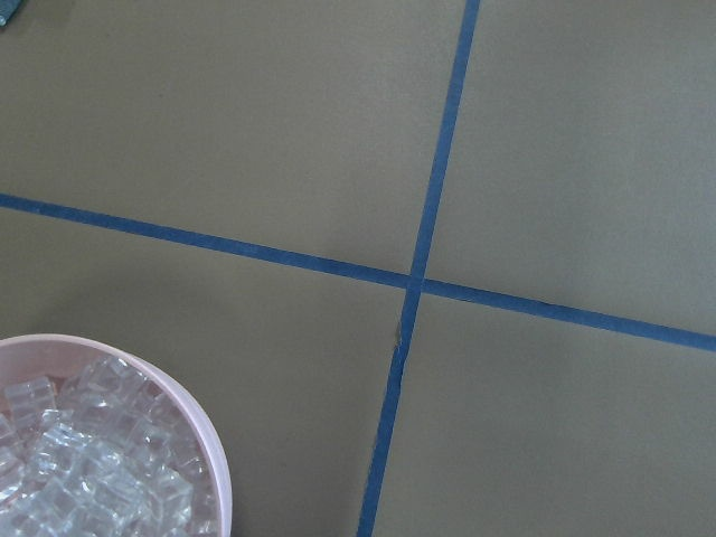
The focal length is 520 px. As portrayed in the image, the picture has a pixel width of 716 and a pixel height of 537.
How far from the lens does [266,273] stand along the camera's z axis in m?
0.37

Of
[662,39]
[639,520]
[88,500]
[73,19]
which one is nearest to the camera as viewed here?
[88,500]

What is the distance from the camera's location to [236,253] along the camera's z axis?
37.6cm

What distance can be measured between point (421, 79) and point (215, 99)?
0.513ft

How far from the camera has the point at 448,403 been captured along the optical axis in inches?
13.78

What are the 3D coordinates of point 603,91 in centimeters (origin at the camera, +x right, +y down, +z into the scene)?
(17.6, -12.7, 37.2)

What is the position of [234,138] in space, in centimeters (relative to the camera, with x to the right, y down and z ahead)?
(-9.4, -9.7, 38.9)

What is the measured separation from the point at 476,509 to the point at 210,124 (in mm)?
331

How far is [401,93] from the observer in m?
0.38

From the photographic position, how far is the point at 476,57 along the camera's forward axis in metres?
0.38

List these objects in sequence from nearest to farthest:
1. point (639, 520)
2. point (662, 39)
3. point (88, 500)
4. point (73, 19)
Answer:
point (88, 500) → point (639, 520) → point (662, 39) → point (73, 19)

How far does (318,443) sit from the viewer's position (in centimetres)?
35.2

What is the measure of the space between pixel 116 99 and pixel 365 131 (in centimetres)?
19.6

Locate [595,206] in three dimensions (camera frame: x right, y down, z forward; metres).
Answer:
(0.165, -0.042, 0.361)

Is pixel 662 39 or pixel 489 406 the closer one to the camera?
pixel 489 406

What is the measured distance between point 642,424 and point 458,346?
0.13 metres

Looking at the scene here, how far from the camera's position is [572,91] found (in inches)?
14.73

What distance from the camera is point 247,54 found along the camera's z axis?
0.40 m

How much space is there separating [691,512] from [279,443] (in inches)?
10.70

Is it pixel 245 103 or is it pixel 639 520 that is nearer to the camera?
pixel 639 520

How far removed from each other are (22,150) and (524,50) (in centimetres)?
38.9

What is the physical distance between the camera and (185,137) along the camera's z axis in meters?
0.39

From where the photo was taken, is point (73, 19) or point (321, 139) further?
point (73, 19)
